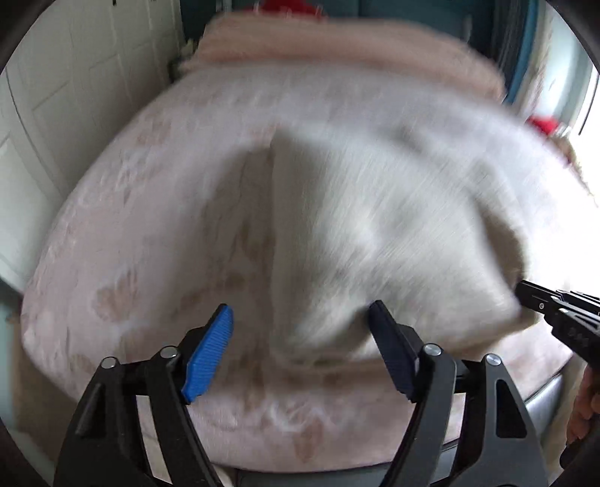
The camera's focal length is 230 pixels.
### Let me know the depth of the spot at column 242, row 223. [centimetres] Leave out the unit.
23.0

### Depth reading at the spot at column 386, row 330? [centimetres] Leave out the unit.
9.2

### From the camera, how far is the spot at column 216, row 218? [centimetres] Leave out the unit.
23.5

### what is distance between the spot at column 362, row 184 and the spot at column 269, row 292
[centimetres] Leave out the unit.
11.1

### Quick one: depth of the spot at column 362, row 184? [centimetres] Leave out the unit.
15.4

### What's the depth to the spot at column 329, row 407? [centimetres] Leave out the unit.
13.9

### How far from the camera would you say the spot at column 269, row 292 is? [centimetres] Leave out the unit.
18.6

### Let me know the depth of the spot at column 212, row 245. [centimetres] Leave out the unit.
21.5

